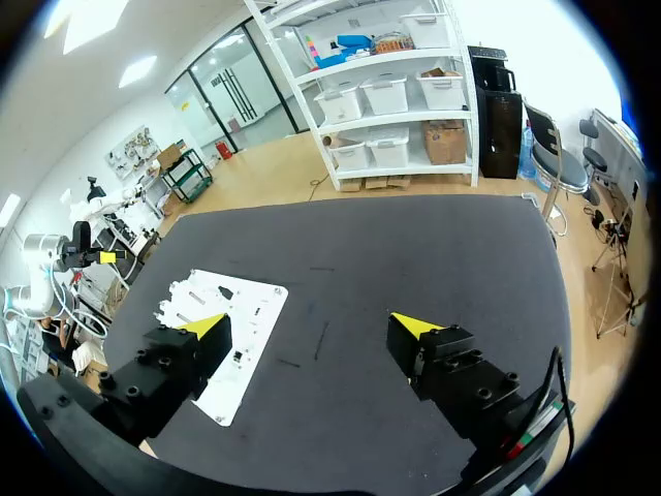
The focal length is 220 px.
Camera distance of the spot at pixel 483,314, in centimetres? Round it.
About 21 centimetres.
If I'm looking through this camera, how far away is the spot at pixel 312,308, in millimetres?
The spot at pixel 312,308 sits about 322 millimetres away.
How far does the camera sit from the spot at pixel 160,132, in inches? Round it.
105 inches or so.
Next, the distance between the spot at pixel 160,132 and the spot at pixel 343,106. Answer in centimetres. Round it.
Around 337 centimetres, point to point.
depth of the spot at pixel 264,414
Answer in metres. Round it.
Estimated at 0.23 metres.
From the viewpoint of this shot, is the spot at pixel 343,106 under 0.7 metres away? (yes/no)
No.
